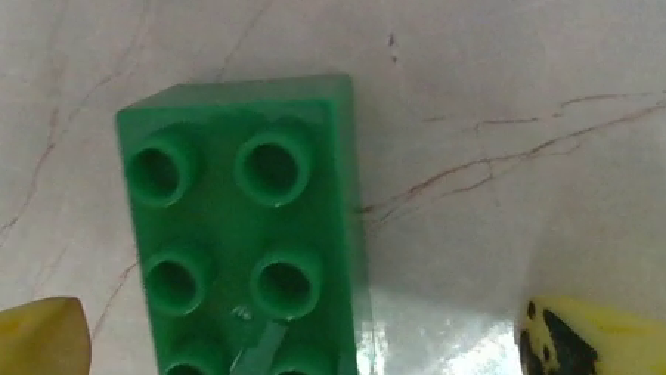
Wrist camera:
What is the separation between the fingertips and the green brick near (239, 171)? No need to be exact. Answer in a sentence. The straight-line distance between the gripper tips and the green brick near (239, 171) is 3 centimeters.
